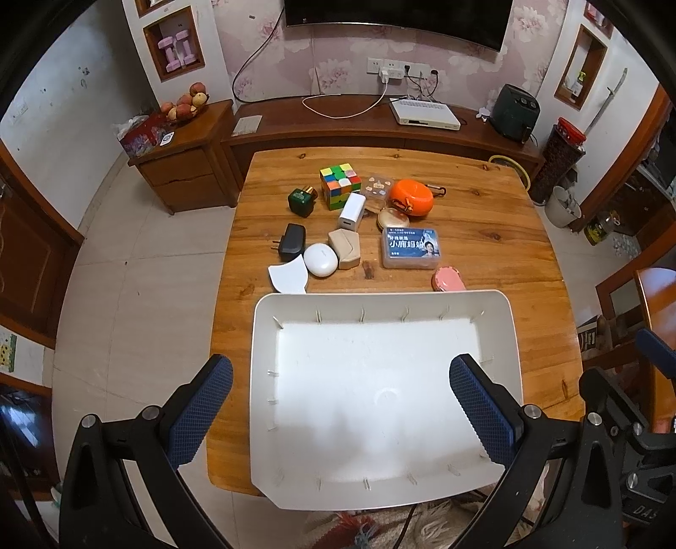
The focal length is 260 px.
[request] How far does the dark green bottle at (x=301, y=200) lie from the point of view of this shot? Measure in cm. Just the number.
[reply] 39.5
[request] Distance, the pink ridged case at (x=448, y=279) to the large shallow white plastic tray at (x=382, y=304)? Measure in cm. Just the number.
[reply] 13.0
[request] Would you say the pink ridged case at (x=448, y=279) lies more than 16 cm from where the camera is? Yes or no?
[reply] Yes
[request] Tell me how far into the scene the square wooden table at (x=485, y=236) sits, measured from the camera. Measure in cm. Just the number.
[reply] 41.7
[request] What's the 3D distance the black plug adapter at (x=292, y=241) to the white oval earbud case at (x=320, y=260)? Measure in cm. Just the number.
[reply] 5.3
